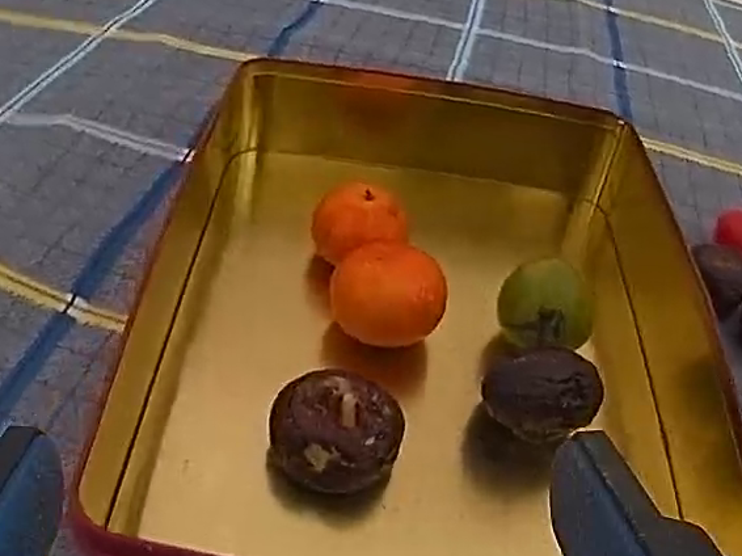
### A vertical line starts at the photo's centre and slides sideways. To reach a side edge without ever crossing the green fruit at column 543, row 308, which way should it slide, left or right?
Left

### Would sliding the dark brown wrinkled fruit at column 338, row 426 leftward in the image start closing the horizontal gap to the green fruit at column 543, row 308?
No

